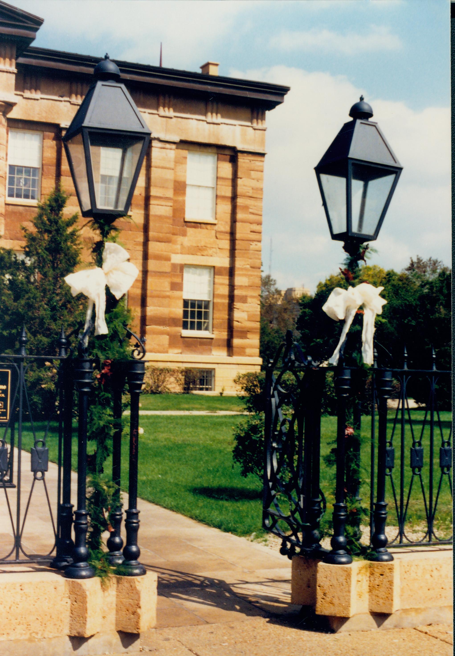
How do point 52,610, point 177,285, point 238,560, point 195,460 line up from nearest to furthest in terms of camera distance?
point 52,610 → point 238,560 → point 195,460 → point 177,285

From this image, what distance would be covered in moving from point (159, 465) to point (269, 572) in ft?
17.0

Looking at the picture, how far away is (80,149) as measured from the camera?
4.39m

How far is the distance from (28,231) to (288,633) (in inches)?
591

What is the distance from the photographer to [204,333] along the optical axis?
2520cm

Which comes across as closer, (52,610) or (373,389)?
(52,610)

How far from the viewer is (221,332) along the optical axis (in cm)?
2545

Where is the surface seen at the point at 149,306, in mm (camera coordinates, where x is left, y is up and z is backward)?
(2697, 745, -24156)

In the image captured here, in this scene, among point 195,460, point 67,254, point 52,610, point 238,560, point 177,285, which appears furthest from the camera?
point 177,285

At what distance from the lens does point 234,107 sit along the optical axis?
24.9 meters

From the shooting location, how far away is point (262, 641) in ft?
13.9

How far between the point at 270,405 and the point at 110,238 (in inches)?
69.8

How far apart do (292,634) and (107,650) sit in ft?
3.80

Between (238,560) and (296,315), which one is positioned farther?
(296,315)

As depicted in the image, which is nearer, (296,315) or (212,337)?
(212,337)

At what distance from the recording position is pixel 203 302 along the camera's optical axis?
25.6 metres

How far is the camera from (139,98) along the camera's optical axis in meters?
23.9

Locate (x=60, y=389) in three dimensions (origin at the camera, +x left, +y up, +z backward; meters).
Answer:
(1.09, -0.40, -4.56)

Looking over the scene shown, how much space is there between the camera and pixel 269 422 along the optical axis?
5293mm

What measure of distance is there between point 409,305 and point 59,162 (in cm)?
1205

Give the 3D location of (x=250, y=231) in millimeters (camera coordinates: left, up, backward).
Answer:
(-839, 3535, -25609)

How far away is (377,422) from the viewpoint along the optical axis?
17484mm

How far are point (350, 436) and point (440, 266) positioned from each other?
1882cm
